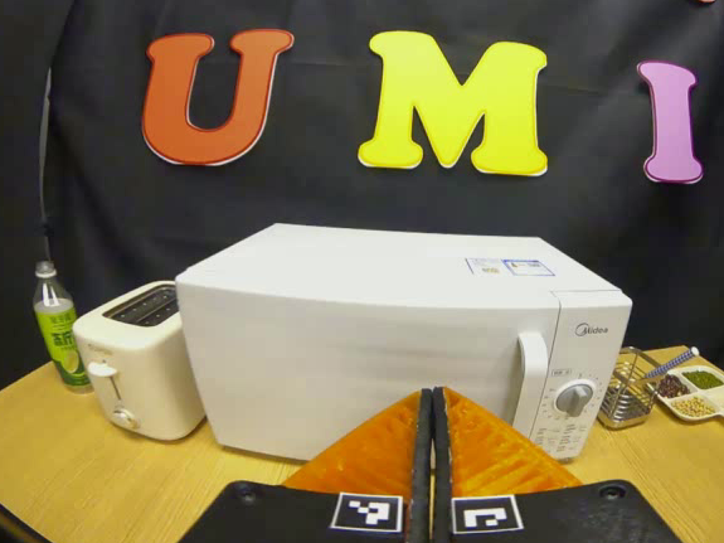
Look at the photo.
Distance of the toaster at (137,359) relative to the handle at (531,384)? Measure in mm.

374

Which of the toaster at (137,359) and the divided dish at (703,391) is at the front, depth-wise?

toaster

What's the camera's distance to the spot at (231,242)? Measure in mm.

718

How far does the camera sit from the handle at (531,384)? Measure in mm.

298

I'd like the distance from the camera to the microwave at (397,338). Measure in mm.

325

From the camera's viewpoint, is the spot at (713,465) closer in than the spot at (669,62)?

Yes

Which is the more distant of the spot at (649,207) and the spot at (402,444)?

spot at (649,207)

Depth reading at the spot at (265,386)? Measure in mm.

364

